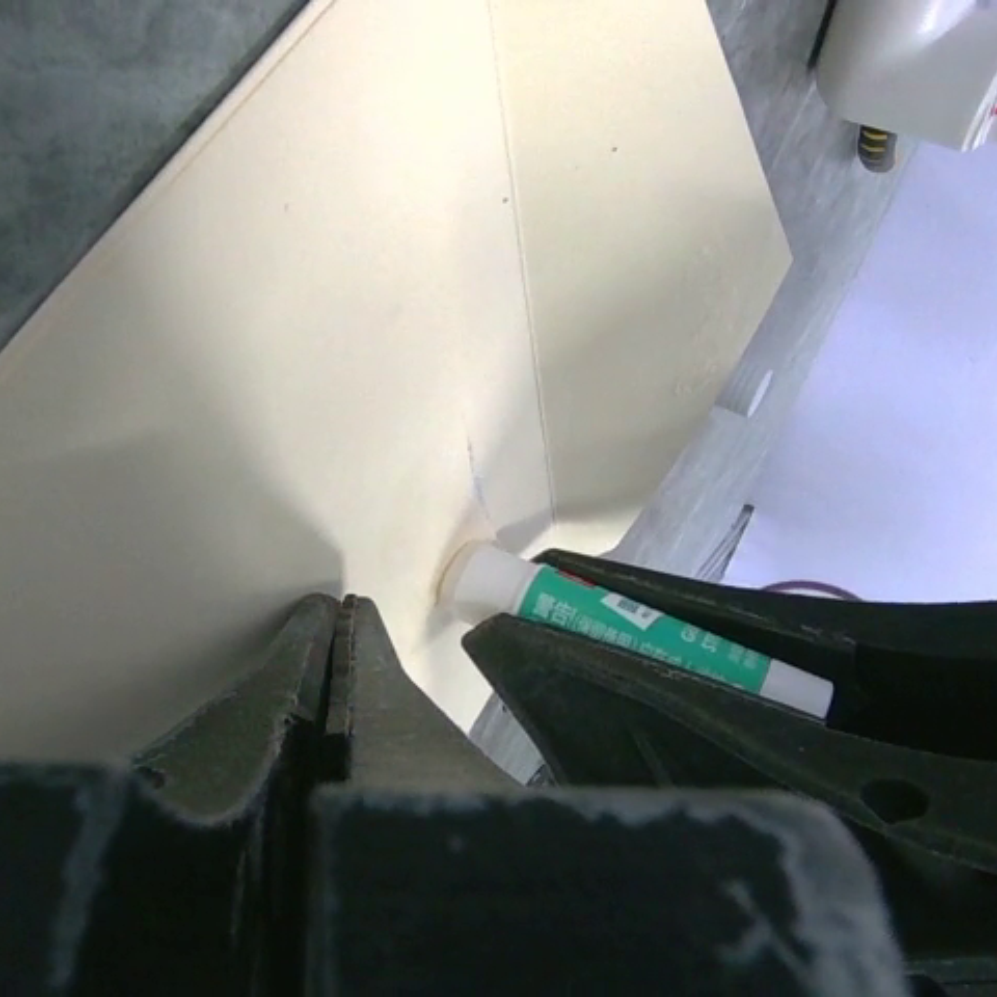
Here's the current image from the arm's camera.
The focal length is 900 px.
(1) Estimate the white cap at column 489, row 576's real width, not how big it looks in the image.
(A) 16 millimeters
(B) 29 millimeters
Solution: (A) 16 millimeters
